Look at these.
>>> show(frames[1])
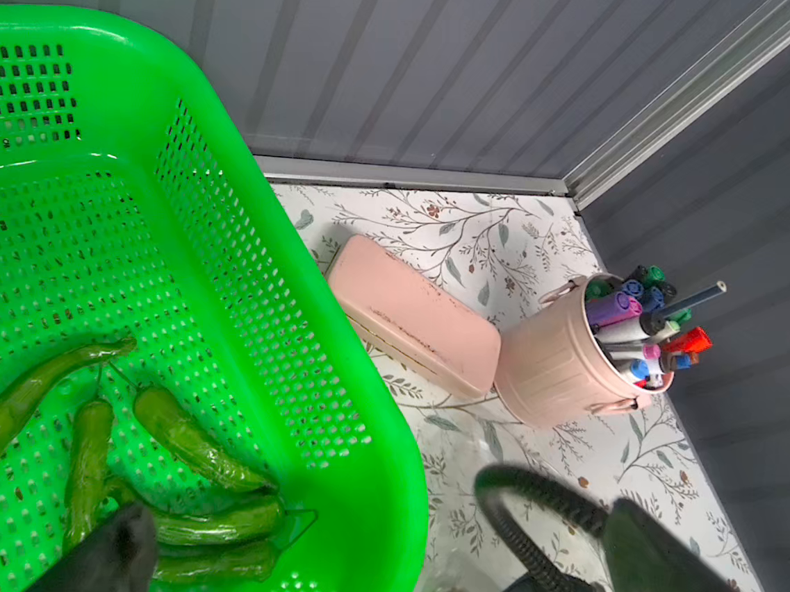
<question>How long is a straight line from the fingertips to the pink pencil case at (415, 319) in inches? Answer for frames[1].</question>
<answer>11.4 inches, roughly.</answer>
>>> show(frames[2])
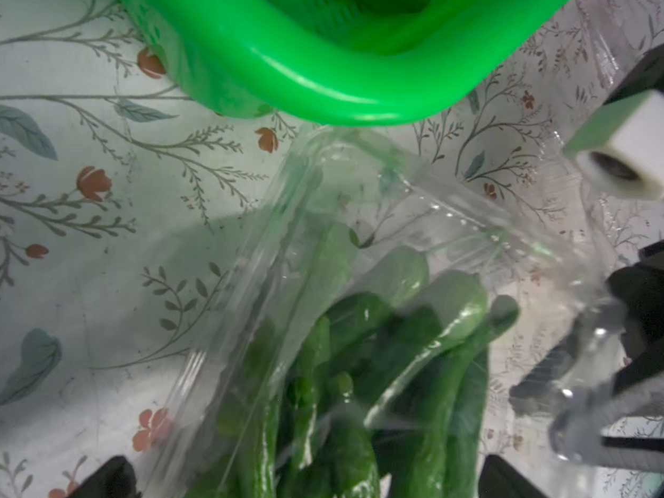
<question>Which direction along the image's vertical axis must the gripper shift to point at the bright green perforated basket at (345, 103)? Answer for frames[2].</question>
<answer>Up, in the camera frame.</answer>
